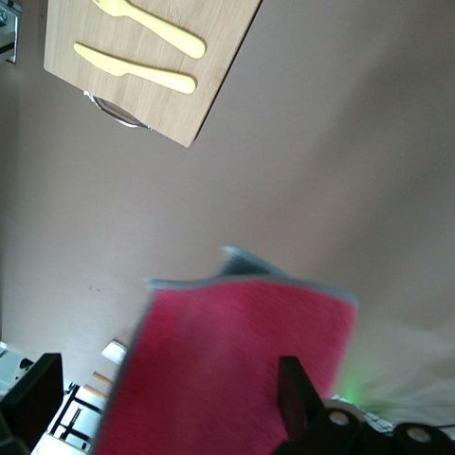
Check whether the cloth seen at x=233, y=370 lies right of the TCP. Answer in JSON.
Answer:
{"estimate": true}
